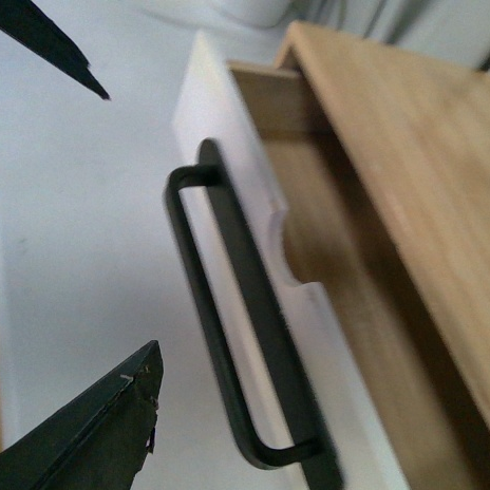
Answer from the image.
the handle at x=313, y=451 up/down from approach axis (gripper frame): down 3.7 inches
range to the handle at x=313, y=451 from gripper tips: 4.0 inches
